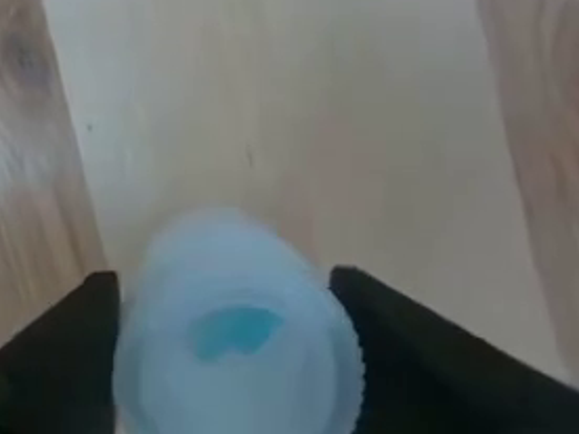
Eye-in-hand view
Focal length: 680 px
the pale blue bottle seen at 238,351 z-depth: 8.6 centimeters
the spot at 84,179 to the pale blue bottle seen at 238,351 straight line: 6.9 centimeters
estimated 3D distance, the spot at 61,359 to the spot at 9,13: 9.1 centimeters
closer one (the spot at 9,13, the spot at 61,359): the spot at 61,359
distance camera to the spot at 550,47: 15.2 centimeters
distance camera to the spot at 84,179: 13.9 centimeters
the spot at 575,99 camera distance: 15.4 centimeters
